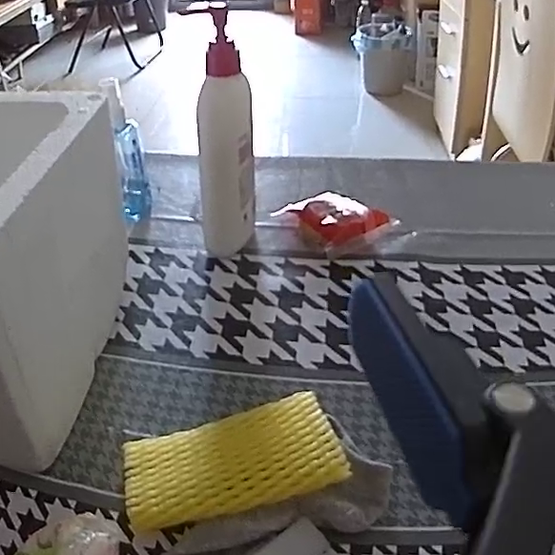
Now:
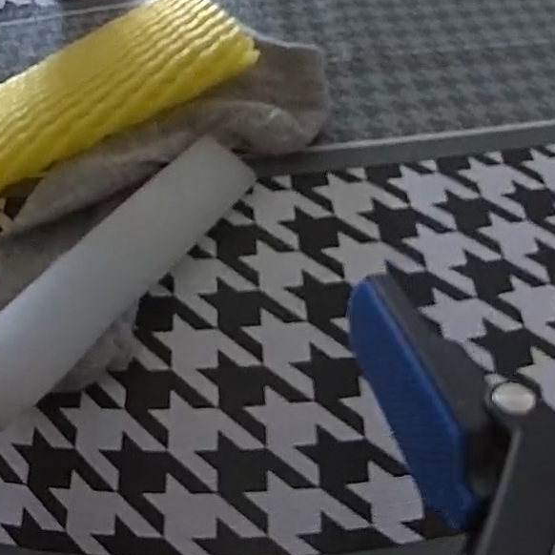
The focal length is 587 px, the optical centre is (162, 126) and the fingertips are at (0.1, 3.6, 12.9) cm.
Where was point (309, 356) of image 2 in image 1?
out of view
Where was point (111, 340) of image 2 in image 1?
out of view
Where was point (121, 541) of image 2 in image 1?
out of view
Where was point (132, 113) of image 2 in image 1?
[265, 499]
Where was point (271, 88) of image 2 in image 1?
[353, 488]
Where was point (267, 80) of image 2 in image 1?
[352, 483]
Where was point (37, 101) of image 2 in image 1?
[201, 474]
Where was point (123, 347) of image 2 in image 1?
out of view
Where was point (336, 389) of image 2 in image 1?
out of view
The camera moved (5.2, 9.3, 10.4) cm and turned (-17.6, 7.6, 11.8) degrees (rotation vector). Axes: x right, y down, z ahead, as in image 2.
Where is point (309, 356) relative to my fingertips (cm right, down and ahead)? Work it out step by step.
Same point in image 1: out of view, so can't triangulate
Depth ≈ 14.0 cm
Right of the camera ≈ 3.8 cm
Down from the camera ≈ 6.0 cm
Offset = (right, down, depth) − fingertips = (3.8, 6.0, 14.0) − (0.1, 3.6, 12.9) = (3.7, 2.4, 1.1) cm
Is that point where the fingertips would close? no
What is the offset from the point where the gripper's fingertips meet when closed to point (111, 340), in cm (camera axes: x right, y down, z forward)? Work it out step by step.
Same point in image 1: out of view, so can't triangulate
Depth ≈ 14.2 cm
Right of the camera ≈ -1.3 cm
Down from the camera ≈ 5.5 cm
Offset = (right, down, depth) − fingertips = (-1.3, 5.5, 14.2) − (0.1, 3.6, 12.9) = (-1.4, 1.9, 1.3) cm
Is that point where the fingertips would close? no
